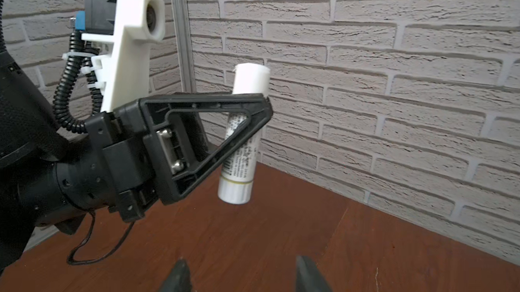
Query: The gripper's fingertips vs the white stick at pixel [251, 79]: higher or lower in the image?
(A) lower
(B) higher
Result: A
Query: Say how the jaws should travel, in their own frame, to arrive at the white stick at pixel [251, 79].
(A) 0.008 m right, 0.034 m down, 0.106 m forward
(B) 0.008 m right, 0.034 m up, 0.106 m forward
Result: B
